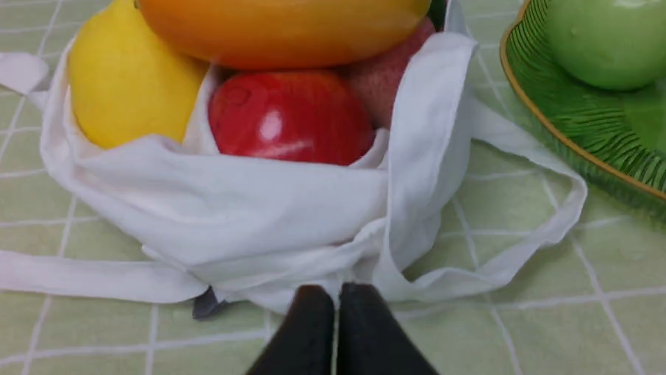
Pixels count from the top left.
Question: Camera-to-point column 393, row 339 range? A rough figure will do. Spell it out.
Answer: Nine centimetres.

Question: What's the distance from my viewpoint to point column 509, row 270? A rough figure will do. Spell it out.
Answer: Twenty-six centimetres.

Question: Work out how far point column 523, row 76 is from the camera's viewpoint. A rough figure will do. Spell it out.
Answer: Thirty-four centimetres.

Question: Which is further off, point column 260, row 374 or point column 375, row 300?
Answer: Point column 375, row 300.

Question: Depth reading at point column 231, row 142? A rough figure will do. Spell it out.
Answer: Twenty-four centimetres.

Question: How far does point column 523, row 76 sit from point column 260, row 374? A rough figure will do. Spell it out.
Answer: Twenty-nine centimetres.

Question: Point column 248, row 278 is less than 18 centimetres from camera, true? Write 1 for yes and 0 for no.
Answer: 0

